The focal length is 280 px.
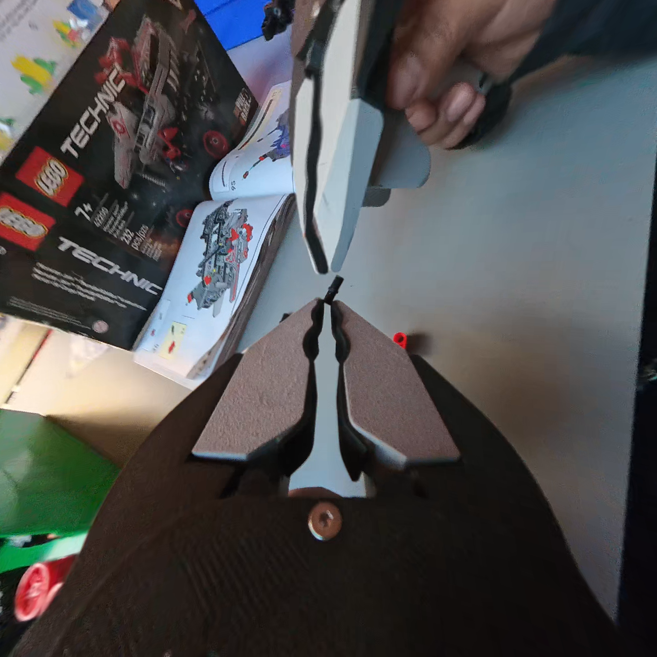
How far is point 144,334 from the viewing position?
0.29 metres

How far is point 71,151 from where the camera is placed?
217 mm

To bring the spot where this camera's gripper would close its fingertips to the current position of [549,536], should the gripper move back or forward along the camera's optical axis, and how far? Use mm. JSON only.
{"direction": "back", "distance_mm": 101}

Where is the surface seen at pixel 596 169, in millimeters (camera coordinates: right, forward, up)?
(153, 157, 91)

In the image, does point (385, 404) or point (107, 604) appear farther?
point (385, 404)

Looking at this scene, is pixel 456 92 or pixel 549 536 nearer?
pixel 549 536

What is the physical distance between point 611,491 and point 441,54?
0.19 m

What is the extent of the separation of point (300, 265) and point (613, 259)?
192 millimetres

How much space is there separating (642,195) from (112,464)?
0.40 meters

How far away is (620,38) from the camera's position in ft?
0.49

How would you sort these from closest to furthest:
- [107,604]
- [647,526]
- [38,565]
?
[107,604]
[647,526]
[38,565]

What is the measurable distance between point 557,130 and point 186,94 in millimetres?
333

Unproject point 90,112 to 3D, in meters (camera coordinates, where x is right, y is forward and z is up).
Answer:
(-0.193, 0.224, 0.176)

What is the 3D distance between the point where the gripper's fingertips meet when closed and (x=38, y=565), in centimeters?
28.1

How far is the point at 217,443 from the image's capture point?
67 mm

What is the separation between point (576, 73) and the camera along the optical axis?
0.601 ft

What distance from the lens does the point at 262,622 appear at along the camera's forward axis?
3.9 centimetres

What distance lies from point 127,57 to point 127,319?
231mm

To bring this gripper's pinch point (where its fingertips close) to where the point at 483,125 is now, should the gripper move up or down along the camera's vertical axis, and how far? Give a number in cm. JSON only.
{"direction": "up", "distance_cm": 10.8}

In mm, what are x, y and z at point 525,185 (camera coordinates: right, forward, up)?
(123, 172, 89)

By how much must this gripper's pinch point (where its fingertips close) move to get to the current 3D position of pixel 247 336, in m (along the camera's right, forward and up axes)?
(-0.067, 0.076, -0.021)

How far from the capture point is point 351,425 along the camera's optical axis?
7.1 centimetres

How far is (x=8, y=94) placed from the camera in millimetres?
287

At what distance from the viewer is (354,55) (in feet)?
0.33

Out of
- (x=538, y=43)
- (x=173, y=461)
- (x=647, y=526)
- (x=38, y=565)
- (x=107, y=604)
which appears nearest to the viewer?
(x=107, y=604)

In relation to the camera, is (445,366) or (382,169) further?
(445,366)

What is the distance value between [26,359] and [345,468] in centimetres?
50.0
